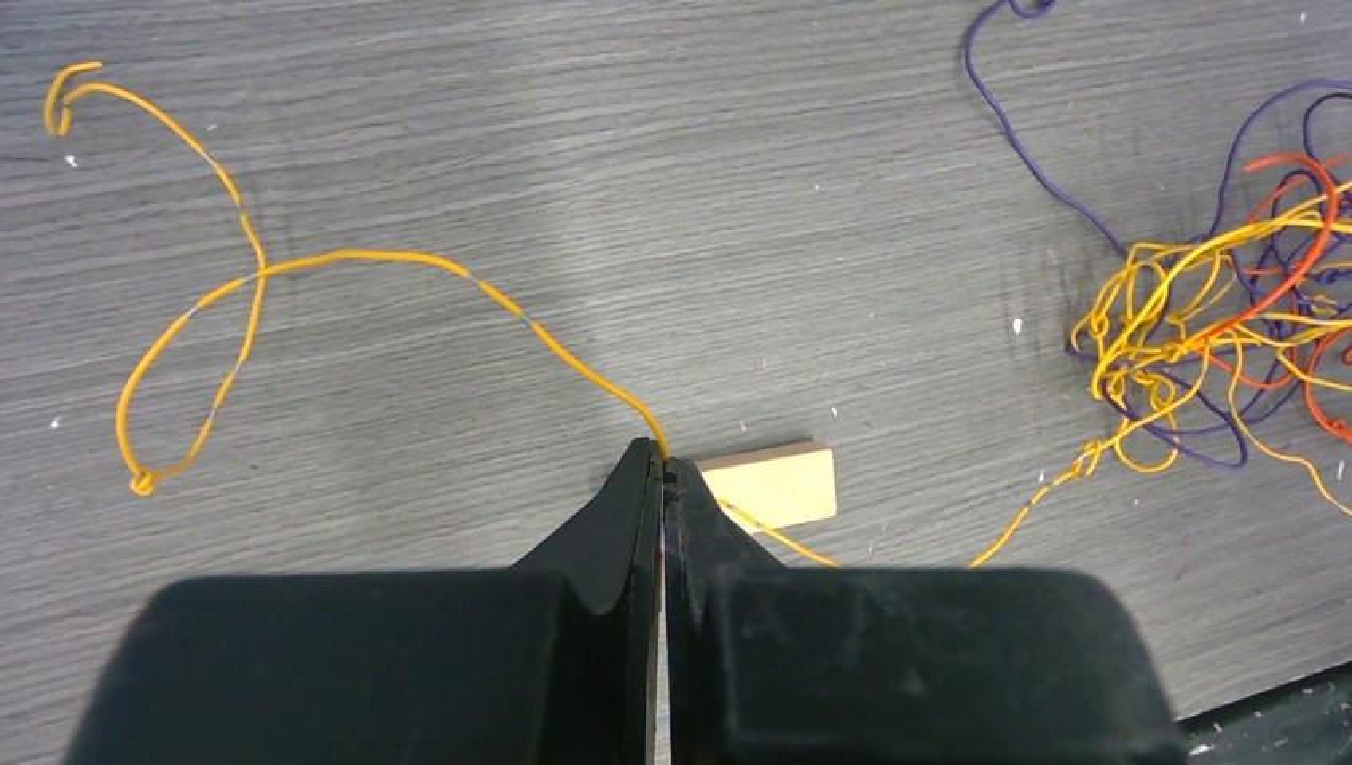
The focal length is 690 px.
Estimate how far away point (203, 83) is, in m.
0.191
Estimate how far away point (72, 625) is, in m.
0.200
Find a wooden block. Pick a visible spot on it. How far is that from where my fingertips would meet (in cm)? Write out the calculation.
Where the fingertips would meet: pixel (661, 469), depth ≈ 14.9 cm
Wooden block: pixel (777, 482), depth ≈ 23.0 cm
Ahead = object depth - fingertip depth = 23.0 - 14.9 = 8.1 cm
Right of the fingertips ≈ 3.7 cm
Down from the fingertips ≈ 1.4 cm
Straight-line distance = sqrt(ahead^2 + right^2 + down^2) = sqrt(8.1^2 + 3.7^2 + 1.4^2) = 9.0 cm
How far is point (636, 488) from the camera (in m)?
0.116
